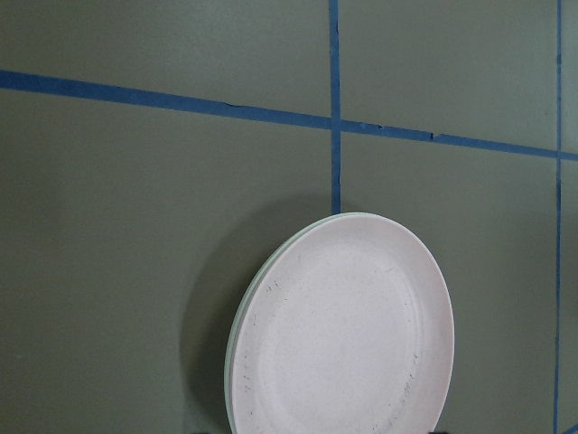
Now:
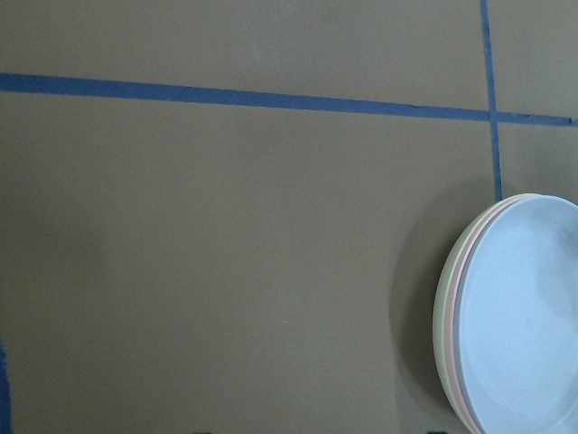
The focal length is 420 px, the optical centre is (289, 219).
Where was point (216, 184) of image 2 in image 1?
out of view
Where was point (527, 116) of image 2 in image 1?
[379, 128]
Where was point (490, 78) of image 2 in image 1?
[336, 82]
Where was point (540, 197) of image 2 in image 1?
[366, 217]
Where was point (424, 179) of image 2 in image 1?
[239, 189]
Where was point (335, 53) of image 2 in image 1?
[123, 32]
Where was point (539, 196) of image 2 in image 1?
[368, 217]
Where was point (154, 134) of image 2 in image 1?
out of view
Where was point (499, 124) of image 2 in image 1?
[343, 134]
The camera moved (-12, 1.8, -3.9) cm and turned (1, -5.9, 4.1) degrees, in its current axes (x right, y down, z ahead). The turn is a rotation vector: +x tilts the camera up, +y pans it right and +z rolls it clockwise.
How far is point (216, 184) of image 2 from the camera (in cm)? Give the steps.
Same point in image 1: out of view, so can't triangulate
Estimated depth ≈ 27.4 cm
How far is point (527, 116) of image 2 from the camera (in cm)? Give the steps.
Same point in image 1: (379, 128)
Lens distortion: small
Without the rotation = (379, 128) rotated by (-1, 5.9, -4.1) degrees = (418, 125)
Shift in x = 418 − 527 = -109 px
Pixels from centre = 418 − 289 = 129 px
Depth = (focal length × move right − pixels from centre × move ahead) / shift = (420 × (-12) − 129 × (-3.9)) / (-109) = (-5040 − (-503.1)) / (-109) = -4536.9 / (-109) = 41.6 cm
